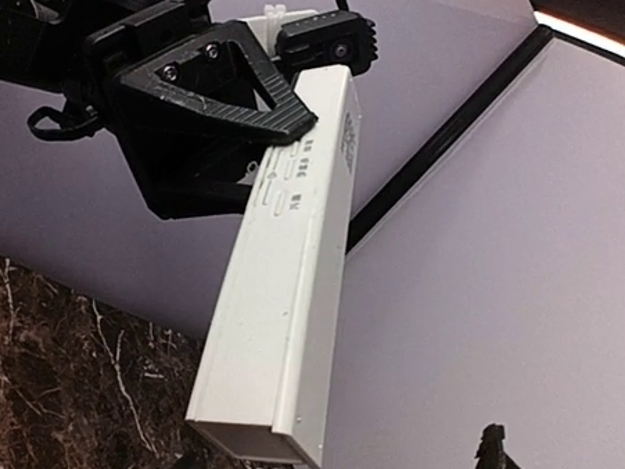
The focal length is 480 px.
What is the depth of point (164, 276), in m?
0.812
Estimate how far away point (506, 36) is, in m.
0.853
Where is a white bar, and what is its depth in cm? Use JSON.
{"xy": [259, 401], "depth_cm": 9.3}
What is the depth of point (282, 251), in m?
0.122
